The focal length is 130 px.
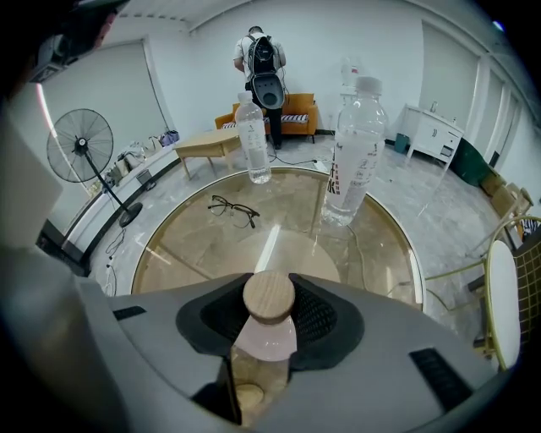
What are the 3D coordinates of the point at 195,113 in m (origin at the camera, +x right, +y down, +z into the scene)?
(-1.555, -2.065, 2.066)

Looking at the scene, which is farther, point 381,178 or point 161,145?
point 161,145

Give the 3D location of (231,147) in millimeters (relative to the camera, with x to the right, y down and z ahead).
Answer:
(-304, -507, 917)

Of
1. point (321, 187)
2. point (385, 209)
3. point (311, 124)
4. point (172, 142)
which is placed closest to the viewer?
point (385, 209)

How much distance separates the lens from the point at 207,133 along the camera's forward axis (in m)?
1.24

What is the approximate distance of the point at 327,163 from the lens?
1299 millimetres

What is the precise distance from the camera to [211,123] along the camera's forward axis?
2.48 meters

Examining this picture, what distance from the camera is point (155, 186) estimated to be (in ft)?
5.33

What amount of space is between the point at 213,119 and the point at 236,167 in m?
2.00

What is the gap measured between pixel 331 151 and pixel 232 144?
4.228 feet

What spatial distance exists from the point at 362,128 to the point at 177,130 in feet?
9.64

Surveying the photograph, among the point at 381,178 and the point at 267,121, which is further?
the point at 267,121

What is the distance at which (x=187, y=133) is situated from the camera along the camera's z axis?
2076 millimetres

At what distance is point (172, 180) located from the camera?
1615 mm

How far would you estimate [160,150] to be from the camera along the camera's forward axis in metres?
1.72

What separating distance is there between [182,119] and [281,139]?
199.5cm

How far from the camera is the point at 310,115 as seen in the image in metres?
1.49
